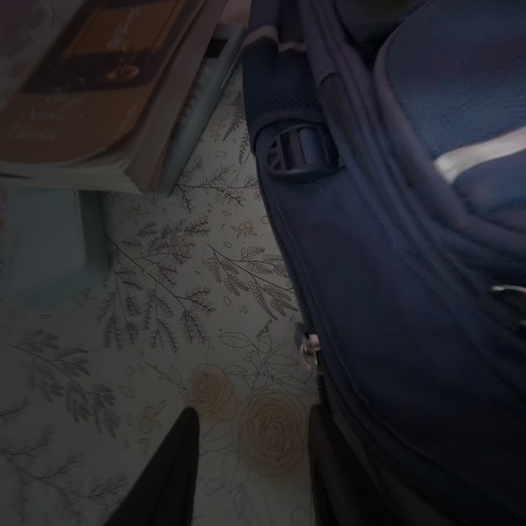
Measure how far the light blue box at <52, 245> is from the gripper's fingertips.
0.189 m
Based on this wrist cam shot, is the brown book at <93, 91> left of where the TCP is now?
yep
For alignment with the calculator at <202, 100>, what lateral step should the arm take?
left by 0.038 m
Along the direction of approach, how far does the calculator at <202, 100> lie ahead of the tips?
0.205 m
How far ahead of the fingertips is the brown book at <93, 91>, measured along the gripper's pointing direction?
0.182 m
